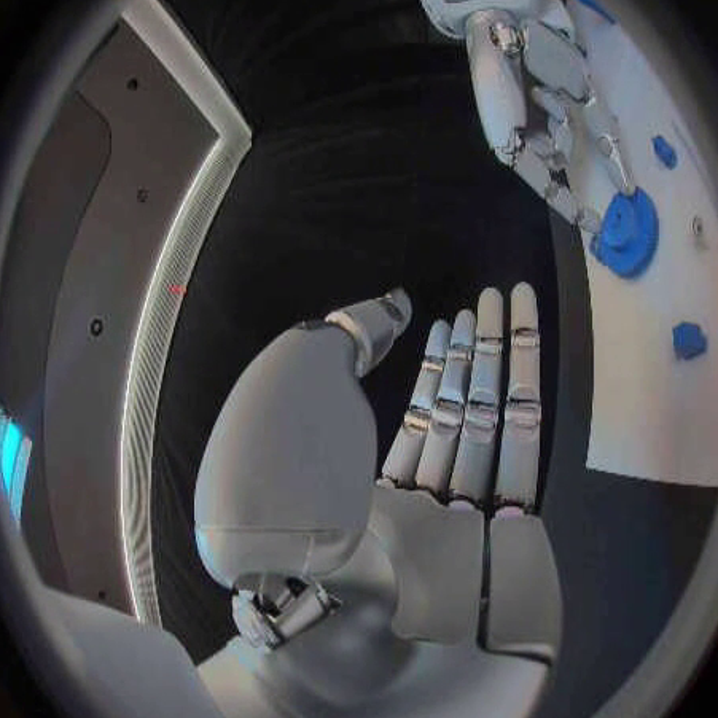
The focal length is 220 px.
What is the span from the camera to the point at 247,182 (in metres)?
1.016

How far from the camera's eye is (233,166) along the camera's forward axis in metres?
1.107

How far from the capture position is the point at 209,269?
88.0 centimetres

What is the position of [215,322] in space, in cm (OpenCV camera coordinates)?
(-57.3, -11.7, 75.7)

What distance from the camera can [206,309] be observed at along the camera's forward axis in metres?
0.801

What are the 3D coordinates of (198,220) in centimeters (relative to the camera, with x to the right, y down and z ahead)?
(-92.2, -62.9, 94.6)

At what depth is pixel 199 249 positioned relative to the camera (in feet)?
3.199

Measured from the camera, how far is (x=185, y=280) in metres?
0.913

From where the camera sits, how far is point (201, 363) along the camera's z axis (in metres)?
0.741

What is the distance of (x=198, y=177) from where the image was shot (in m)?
0.906

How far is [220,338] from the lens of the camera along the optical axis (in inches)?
29.04
